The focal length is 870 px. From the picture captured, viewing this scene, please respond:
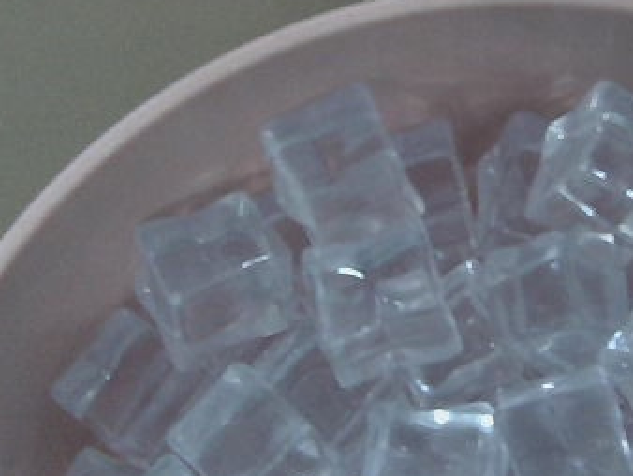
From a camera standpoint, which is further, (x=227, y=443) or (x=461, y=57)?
(x=227, y=443)

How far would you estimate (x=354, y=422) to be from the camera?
0.555 feet

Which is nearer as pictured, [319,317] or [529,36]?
[529,36]

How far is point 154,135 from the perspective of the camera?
0.147m

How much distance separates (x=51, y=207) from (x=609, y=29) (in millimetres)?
96

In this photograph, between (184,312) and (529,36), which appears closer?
(529,36)

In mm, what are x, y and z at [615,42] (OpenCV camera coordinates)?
(50, -33, 142)

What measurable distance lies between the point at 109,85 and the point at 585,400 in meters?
0.157

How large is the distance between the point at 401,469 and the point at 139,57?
140mm

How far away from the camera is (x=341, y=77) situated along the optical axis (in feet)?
0.490

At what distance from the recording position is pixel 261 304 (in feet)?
0.562

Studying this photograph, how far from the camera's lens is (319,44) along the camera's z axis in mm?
139

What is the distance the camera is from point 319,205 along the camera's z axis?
0.540 ft

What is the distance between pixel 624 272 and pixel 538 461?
0.128 feet

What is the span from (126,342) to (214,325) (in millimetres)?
17

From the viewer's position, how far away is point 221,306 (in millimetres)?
171

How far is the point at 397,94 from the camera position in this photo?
0.522 feet

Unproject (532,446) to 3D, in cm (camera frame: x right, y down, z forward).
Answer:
(4.1, 3.9, 16.4)

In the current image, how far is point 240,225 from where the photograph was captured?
0.169m

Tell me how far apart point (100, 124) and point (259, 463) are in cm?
12.0

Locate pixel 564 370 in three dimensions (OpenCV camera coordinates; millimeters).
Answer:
(47, 25, 165)
